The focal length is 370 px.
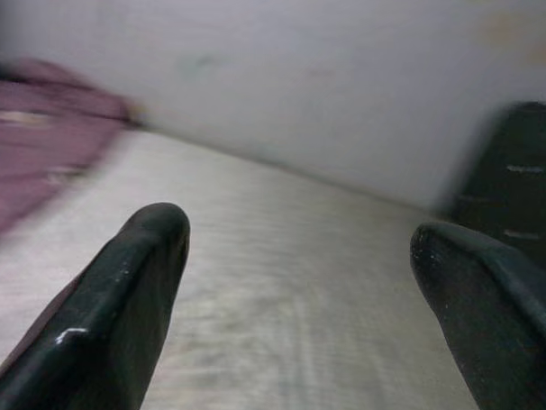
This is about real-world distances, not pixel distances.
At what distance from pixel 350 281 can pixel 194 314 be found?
0.42m

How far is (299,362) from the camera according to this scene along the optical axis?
63.1 cm

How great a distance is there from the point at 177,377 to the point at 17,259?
0.35 metres

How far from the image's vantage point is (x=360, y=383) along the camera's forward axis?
24.95 inches

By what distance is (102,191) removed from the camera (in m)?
0.90

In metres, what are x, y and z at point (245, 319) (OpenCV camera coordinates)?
(-0.051, 0.212, 0.682)

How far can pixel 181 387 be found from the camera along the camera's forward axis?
0.52m

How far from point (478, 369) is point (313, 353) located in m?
0.63

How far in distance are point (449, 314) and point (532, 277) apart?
24 millimetres

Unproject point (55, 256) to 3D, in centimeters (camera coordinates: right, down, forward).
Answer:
(-39.4, 9.3, 67.0)

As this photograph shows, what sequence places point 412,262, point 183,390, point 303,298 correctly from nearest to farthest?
point 412,262 → point 183,390 → point 303,298

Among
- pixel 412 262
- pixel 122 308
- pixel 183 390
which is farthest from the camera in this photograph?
pixel 183 390

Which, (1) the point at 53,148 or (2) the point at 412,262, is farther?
(1) the point at 53,148

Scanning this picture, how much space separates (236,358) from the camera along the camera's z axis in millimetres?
598

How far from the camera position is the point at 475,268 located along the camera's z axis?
74mm

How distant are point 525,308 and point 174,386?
55.1 centimetres

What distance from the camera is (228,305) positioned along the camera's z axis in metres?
0.70

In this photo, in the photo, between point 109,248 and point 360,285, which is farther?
point 360,285

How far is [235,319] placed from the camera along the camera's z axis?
2.213 feet

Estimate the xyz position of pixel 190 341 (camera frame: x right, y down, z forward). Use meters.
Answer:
(-0.134, 0.222, 0.600)

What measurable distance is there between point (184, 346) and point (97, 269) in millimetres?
573

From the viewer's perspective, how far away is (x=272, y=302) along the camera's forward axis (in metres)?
0.75

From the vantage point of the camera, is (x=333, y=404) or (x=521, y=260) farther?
(x=333, y=404)
